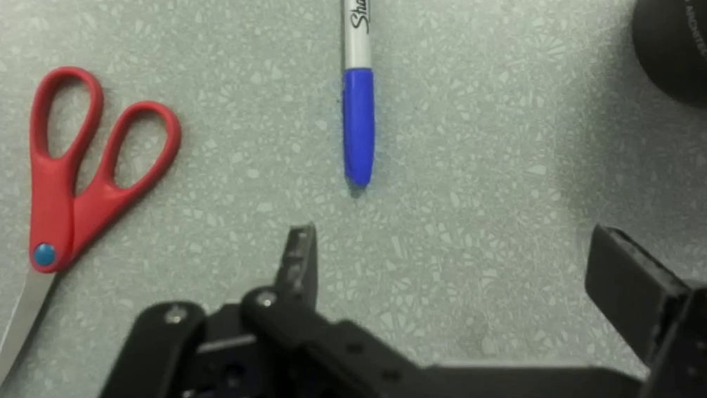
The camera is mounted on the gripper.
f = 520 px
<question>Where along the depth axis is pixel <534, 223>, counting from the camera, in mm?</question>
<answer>236 millimeters</answer>
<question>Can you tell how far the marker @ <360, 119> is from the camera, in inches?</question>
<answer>8.9 inches</answer>
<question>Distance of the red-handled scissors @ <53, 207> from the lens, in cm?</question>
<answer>24.0 centimeters</answer>
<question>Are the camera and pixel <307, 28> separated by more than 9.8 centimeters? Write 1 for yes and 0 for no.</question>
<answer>1</answer>
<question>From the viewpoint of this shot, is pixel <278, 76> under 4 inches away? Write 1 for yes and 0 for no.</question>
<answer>0</answer>
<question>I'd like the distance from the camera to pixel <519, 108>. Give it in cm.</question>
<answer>23.3 centimeters</answer>
